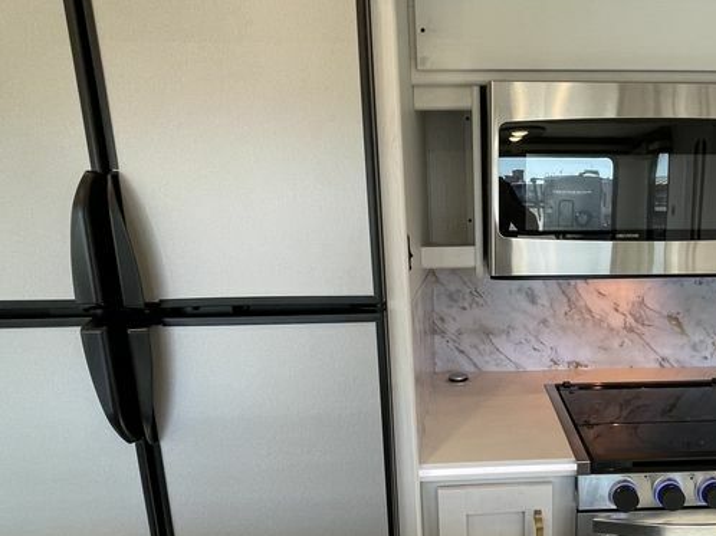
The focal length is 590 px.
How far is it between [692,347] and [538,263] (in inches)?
30.2

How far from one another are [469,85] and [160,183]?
754 mm

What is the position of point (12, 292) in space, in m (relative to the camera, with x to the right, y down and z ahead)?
(-0.59, 0.06, 1.26)

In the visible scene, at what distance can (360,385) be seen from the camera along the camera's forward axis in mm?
1165

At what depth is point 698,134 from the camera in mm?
1259

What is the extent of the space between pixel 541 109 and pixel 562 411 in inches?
29.2

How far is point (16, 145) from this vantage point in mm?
1226

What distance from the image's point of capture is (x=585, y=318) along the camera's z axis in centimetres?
175

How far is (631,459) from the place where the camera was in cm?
114

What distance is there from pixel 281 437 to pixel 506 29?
1062mm

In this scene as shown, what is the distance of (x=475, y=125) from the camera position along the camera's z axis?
1418mm

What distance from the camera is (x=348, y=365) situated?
45.9 inches

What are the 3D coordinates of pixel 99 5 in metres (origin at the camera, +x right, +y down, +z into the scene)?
(-0.40, -0.42, 1.17)

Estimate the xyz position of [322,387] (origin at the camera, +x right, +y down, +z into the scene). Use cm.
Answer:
(-6, 23, 118)

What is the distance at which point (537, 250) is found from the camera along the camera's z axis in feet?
4.47

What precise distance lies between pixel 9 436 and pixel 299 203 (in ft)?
2.35

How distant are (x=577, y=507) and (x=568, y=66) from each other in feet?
3.43

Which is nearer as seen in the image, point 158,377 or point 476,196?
point 158,377

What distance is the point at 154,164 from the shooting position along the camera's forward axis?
1190 millimetres

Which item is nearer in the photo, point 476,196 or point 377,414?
point 377,414

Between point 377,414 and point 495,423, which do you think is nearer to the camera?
point 377,414
